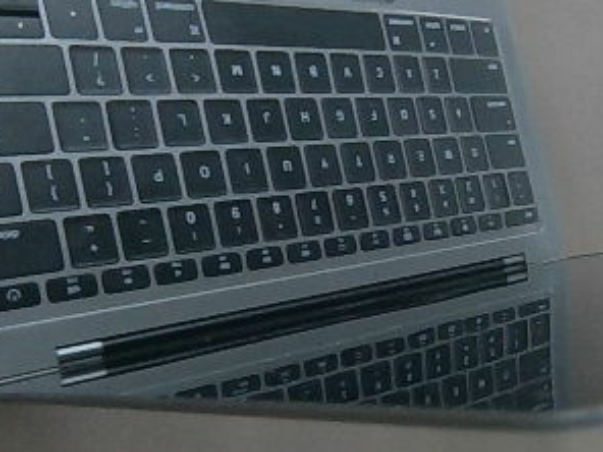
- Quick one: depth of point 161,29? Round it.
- The camera is 34 centimeters from point 161,29.
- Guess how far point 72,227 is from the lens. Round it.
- 30 centimeters or so.
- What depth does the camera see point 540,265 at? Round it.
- Estimated at 45 centimeters.
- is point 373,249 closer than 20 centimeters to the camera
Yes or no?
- No
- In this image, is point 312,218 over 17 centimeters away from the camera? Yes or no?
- Yes
